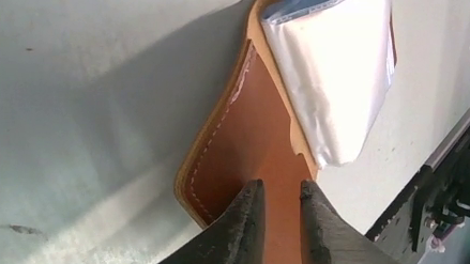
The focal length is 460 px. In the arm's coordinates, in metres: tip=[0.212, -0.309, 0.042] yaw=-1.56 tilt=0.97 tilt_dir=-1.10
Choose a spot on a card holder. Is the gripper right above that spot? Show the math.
Card holder: pixel (251, 145)
Going straight down, the gripper lands at: (239, 170)
Offset right in the picture ~ 0.007 m
Offset up in the picture ~ 0.006 m
Picture right, in the arm's axes = (cos(yaw), sin(yaw)) = (cos(-1.56), sin(-1.56)) = (0.011, -1.000)
Picture up, in the arm's axes = (-sin(yaw), cos(yaw)) = (1.000, 0.011)
Move = offset right * picture right + offset up * picture up = 0.007 * (0.011, -1.000) + 0.006 * (1.000, 0.011) = (0.006, -0.007) m
Goal = tip + move = (0.212, -0.309) + (0.006, -0.007) = (0.218, -0.316) m
Distance to move = sqrt(0.006**2 + (-0.007)**2) = 0.009 m
Lined up (within 0.02 m)? 0.009 < 0.02, so yes
